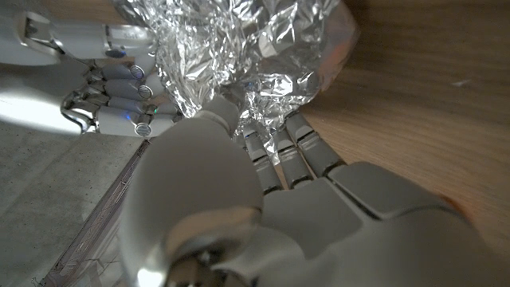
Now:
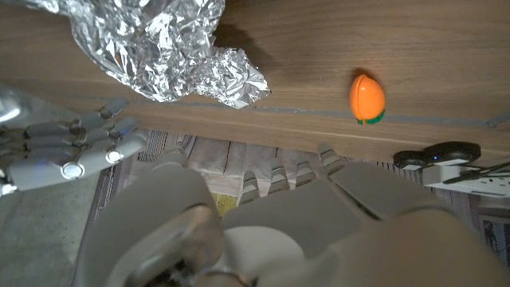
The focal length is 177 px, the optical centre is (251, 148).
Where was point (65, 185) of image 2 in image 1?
[106, 150]
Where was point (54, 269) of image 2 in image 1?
[68, 219]
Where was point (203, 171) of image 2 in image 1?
hidden
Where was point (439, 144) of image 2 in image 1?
out of view
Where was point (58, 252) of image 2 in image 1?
[77, 205]
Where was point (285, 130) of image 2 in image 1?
hidden
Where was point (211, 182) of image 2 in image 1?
hidden
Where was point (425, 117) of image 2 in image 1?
out of view
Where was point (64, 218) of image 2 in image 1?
[93, 178]
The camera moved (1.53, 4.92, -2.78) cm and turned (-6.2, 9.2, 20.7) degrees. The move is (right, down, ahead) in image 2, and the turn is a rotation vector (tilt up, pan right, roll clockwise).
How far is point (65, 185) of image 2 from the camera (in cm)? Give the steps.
In image 1: (106, 150)
Lens distortion: small
Corrected for the turn = (106, 150) rotated by (6.2, -9.2, -20.7) degrees = (62, 194)
Parallax in y = 194 - 185 = 9 px, too small to triangulate
Estimated depth ≈ 78.1 cm
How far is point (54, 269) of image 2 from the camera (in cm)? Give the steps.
In image 1: (68, 219)
Lens distortion: small, but non-square pixels can throw off triangulation
Estimated depth ≈ 77.9 cm
